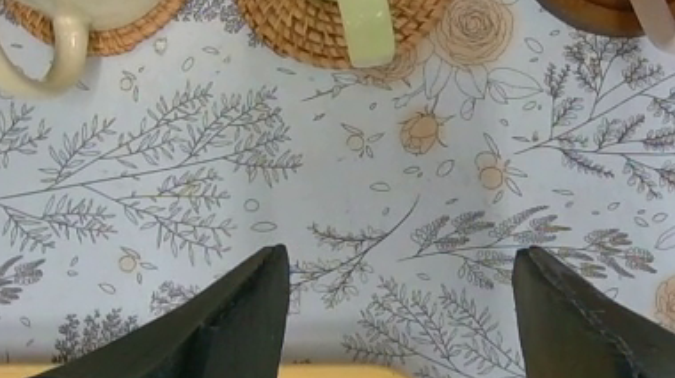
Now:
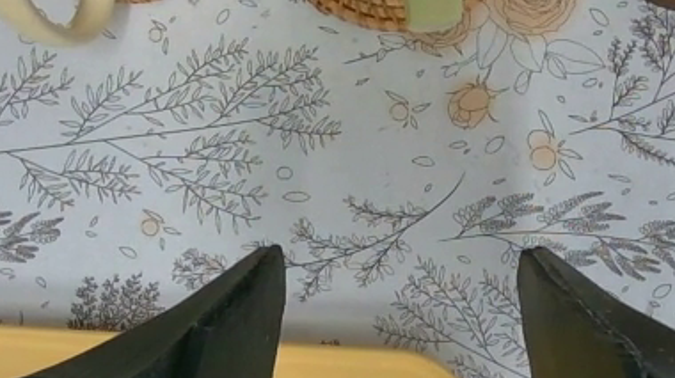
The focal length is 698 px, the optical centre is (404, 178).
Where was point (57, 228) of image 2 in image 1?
[40, 269]
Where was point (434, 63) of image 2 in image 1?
[385, 95]
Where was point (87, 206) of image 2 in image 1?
[67, 247]
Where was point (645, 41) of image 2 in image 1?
[578, 65]
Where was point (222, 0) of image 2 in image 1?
[187, 49]
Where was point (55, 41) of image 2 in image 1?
[32, 95]
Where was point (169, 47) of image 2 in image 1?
[139, 94]
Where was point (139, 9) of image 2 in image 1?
[110, 61]
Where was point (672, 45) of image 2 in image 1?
[602, 67]
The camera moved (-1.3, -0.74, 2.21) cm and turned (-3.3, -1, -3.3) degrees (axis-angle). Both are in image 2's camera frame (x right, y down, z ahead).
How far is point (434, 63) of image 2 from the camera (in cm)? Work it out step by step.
In image 1: (385, 95)
Lens distortion: small
With the camera's turn undone = (385, 95) rotated by (3.3, 1, 3.3) degrees = (403, 53)
Parallax in x = 403 - 434 = -31 px
Pixels from centre = 403 - 404 = -1 px
Depth = (focal length × move right - pixels from centre × move ahead) / parallax = (698 × (-1.3) - (-1) × 2.21) / (-31) = (-907.4 - (-2.21)) / (-31) = -905.19 / (-31) = 29.2 cm
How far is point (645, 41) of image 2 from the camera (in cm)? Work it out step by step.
In image 1: (578, 65)
Lens distortion: small
With the camera's turn undone = (578, 65) rotated by (3.3, 1, 3.3) degrees = (600, 33)
Parallax in x = 600 - 645 = -45 px
Pixels from centre = 600 - 404 = 196 px
Depth = (focal length × move right - pixels from centre × move ahead) / parallax = (698 × (-1.3) - 196 × 2.21) / (-45) = (-907.4 - 433.16) / (-45) = -1340.56 / (-45) = 29.8 cm
